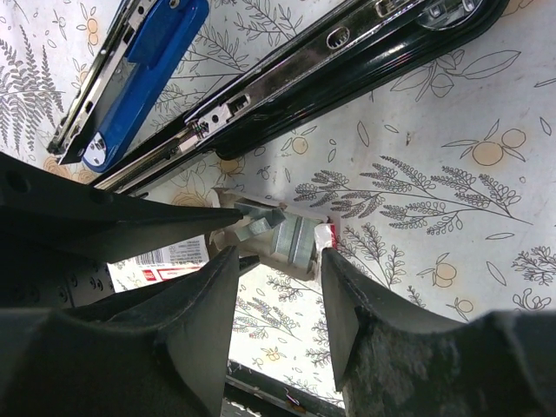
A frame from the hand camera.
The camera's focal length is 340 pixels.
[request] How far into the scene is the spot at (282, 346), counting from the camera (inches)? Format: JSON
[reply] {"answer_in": 9.1}
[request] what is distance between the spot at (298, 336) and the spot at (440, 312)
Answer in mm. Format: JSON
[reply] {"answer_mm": 91}
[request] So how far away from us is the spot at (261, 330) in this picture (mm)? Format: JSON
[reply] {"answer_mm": 236}
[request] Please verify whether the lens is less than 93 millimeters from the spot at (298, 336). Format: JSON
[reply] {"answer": false}
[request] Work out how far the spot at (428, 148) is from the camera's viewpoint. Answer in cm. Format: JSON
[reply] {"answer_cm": 15.7}
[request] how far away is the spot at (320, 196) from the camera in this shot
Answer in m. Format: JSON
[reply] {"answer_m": 0.188}
